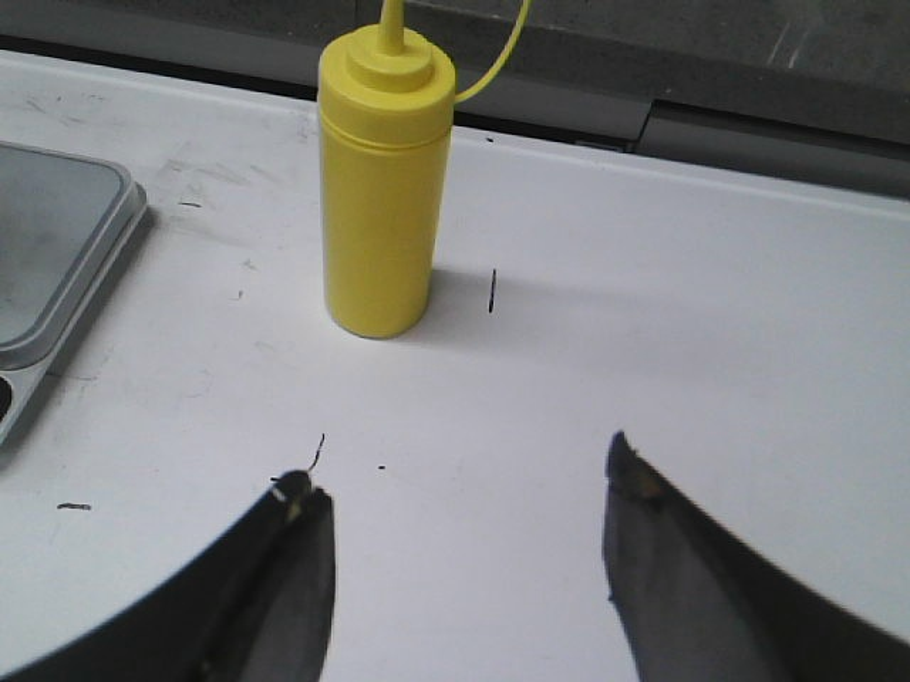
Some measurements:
<question>My hand camera: how far up or down to the bottle from my aim? Round it.</question>
<answer>up 6 cm</answer>
<question>What is the depth gap between the gripper fingertips and the bottle, along the approach direction only? Round it.</question>
<answer>~21 cm</answer>
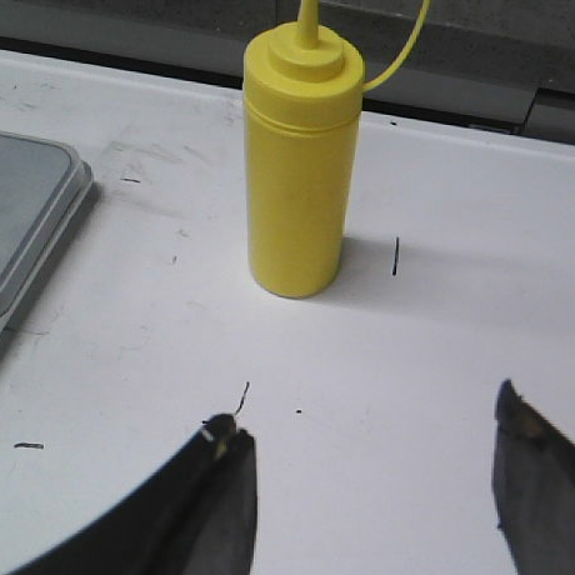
<question>My hand camera: how far up or down to the bottle from my aim? Round it.</question>
<answer>up 6 cm</answer>
<question>What is the depth gap between the gripper fingertips and the scale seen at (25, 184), along the approach direction only? Round it.</question>
<answer>~30 cm</answer>
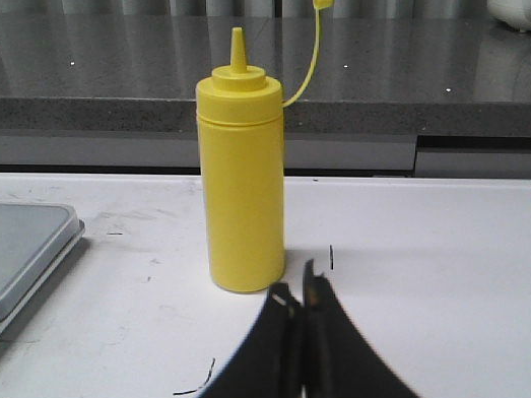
<question>What is the depth gap between the gripper fingertips and the scale seen at (20, 242), along the approach direction only? Round it.</question>
<answer>~26 cm</answer>
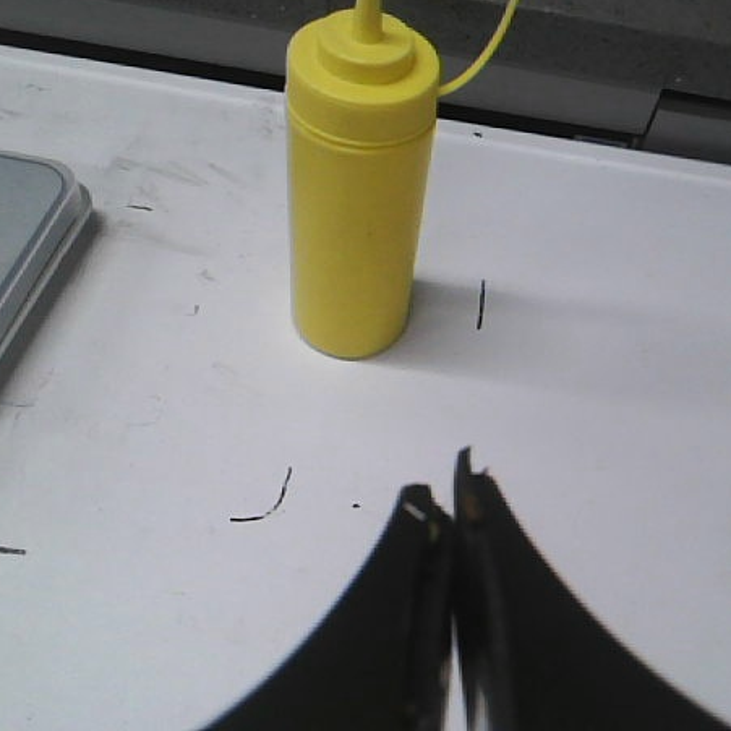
<question>What is the depth gap between the gripper fingertips and the scale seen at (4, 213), along the approach direction only? Round it.</question>
<answer>~30 cm</answer>
